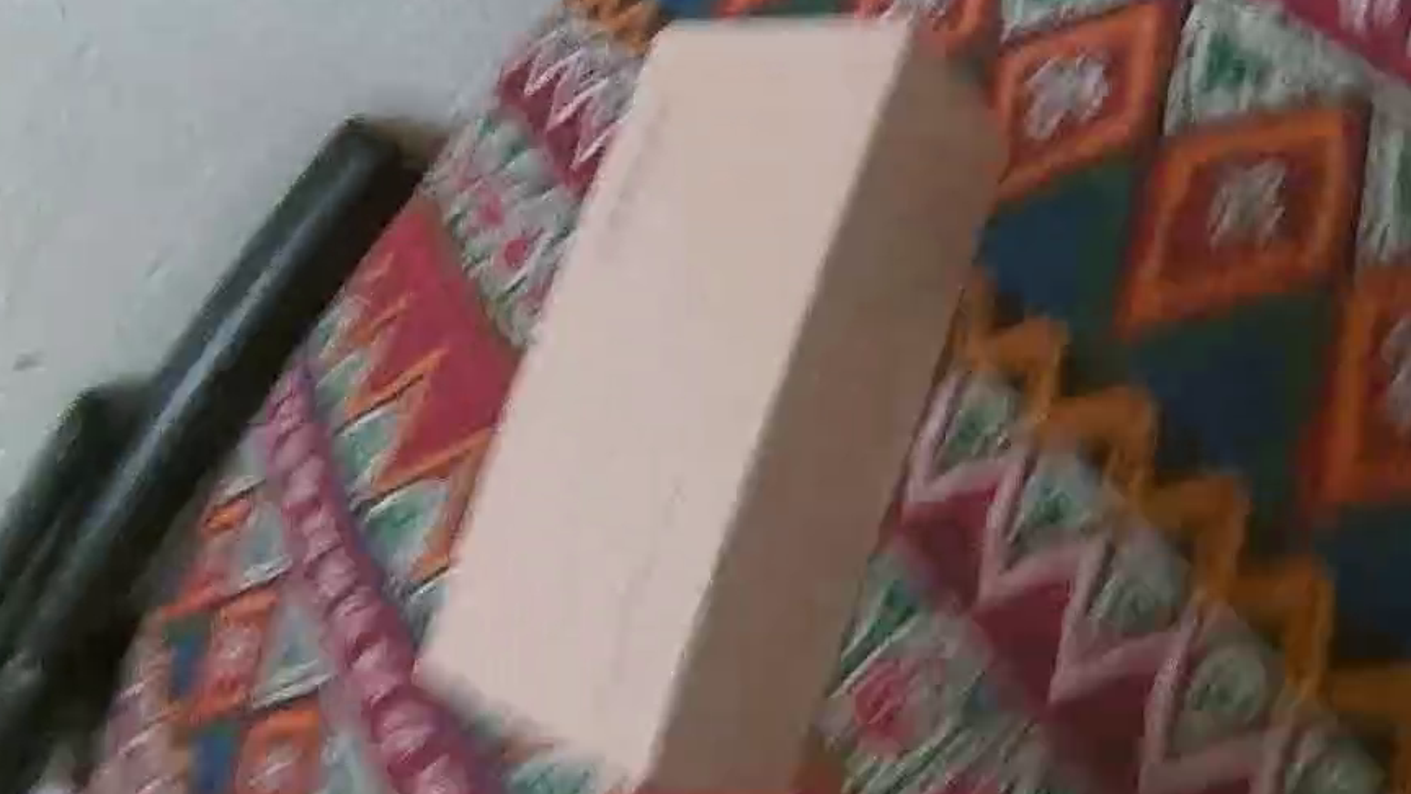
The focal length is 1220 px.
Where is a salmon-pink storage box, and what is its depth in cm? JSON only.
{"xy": [737, 343], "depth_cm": 17.0}
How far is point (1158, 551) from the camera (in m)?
0.168
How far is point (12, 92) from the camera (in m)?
0.288
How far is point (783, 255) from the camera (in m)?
0.169
